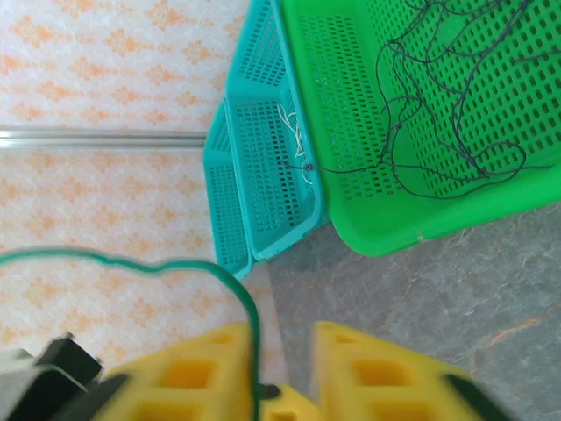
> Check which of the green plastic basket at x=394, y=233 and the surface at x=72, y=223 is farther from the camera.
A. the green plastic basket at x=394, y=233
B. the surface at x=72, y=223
B
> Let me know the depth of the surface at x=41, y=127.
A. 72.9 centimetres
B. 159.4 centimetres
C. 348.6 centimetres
A
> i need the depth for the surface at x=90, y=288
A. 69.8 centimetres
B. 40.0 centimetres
A
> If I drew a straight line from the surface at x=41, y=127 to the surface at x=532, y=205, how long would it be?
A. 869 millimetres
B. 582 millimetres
A
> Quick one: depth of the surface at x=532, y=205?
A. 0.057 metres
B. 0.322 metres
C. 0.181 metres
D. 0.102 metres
C
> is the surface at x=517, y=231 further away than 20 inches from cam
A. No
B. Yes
A
